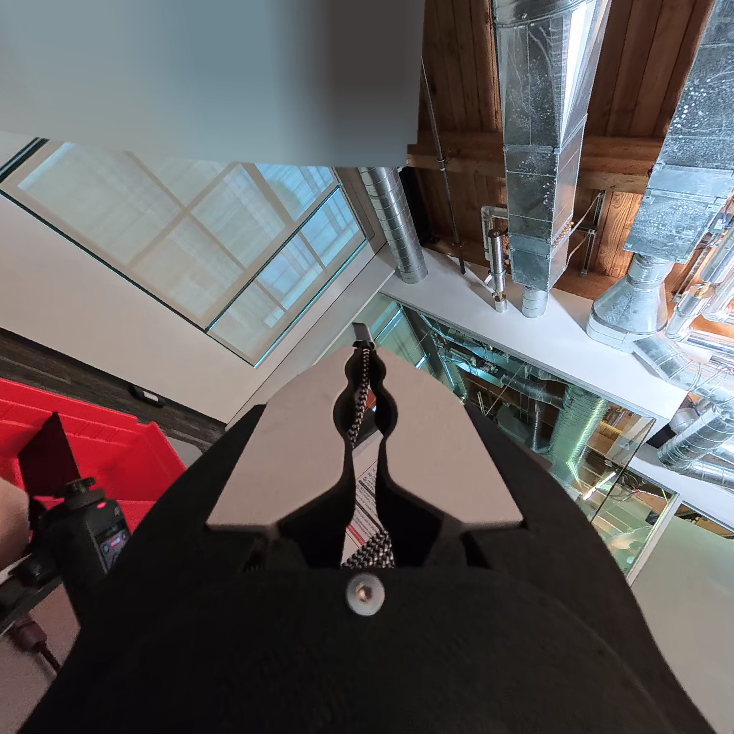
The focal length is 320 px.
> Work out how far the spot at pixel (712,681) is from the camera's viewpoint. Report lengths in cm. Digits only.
249.0
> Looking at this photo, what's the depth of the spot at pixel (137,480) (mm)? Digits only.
531
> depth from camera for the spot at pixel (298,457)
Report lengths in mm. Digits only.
78
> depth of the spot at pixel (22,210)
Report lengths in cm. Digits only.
196.4
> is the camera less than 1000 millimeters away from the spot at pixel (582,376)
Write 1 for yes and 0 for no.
0
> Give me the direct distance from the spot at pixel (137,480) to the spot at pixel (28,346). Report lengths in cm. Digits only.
261.6
